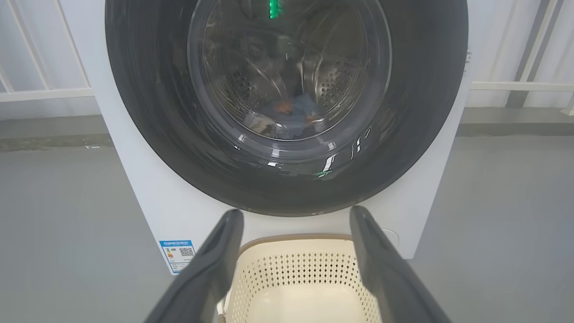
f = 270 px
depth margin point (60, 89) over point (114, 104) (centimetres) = 68
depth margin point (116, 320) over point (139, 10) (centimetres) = 22
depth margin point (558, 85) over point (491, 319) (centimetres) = 75
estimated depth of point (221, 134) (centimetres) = 44
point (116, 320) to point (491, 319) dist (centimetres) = 76
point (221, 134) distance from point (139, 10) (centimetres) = 19
